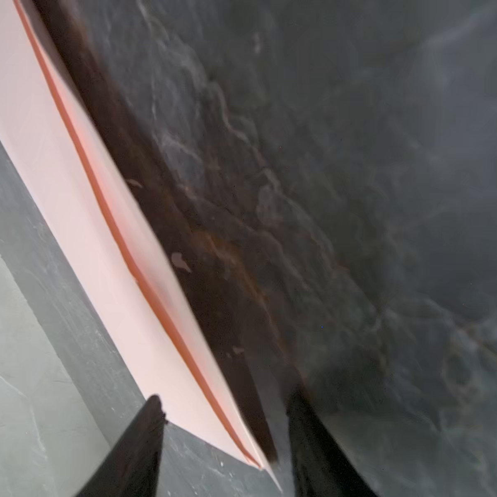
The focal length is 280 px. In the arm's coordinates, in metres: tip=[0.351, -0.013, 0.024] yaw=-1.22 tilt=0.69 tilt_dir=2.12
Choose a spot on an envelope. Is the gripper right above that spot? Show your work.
Envelope: pixel (32, 106)
Where the gripper would land: (255, 376)
Gap right in the picture ≈ -0.122 m
Gap up in the picture ≈ 0.075 m
Picture right, in the arm's axes = (cos(yaw), sin(yaw)) = (cos(-1.22), sin(-1.22)) = (0.344, -0.939)
Picture up, in the arm's axes = (-sin(yaw), cos(yaw)) = (0.939, 0.344)
Move = gap right * picture right + gap up * picture up = -0.122 * (0.344, -0.939) + 0.075 * (0.939, 0.344) = (0.028, 0.140) m
Target = tip + move = (0.351, -0.013) + (0.028, 0.140) = (0.379, 0.127) m
Length of the move = sqrt(0.028^2 + 0.140^2) = 0.143 m
Lined up (within 0.02 m)? 0.143 >= 0.02, so no
